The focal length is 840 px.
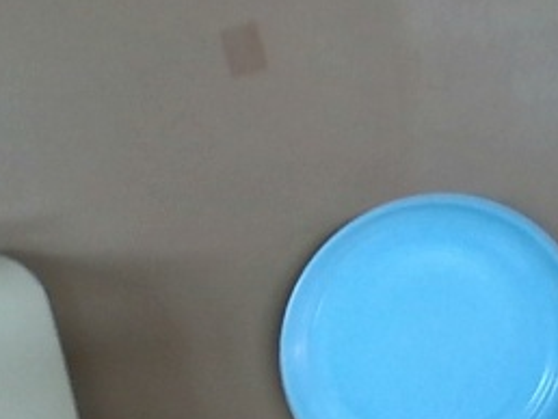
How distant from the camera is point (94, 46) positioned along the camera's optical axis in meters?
0.55

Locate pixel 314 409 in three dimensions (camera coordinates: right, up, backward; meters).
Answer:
(0.023, -0.131, -0.537)

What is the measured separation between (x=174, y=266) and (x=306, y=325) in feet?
0.31

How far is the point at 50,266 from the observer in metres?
0.56

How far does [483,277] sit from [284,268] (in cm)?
12.9

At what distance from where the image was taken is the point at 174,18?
547 mm

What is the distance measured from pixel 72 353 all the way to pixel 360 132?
0.24m

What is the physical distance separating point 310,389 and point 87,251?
0.563 ft

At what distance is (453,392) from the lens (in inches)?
21.26

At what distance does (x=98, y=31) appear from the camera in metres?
0.55

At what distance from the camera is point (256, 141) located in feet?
1.80

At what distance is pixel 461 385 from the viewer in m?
0.54

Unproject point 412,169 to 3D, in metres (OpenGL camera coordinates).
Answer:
(0.086, 0.025, -0.545)

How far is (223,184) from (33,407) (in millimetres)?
183

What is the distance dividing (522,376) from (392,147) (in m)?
0.17

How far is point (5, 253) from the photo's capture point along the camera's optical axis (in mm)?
557

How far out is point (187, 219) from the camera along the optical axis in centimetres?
55.2

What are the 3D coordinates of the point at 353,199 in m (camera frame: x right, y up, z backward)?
(0.048, 0.005, -0.547)
